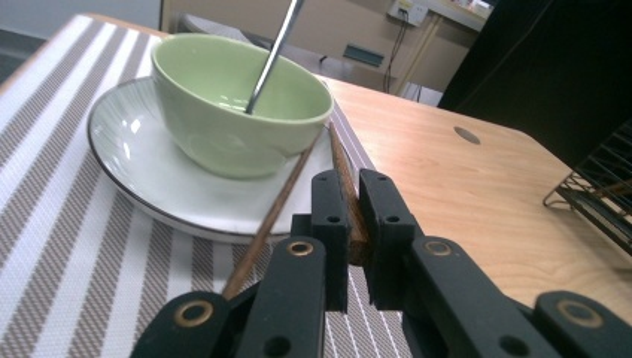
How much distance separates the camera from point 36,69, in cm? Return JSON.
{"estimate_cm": 25.4}
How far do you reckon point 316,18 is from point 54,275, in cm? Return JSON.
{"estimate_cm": 148.0}
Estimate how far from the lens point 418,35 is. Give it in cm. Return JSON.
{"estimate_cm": 155.2}
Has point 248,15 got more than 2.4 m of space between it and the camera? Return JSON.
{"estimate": false}
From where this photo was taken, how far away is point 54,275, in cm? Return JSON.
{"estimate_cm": 14.7}
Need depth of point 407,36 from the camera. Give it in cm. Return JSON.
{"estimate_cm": 154.7}
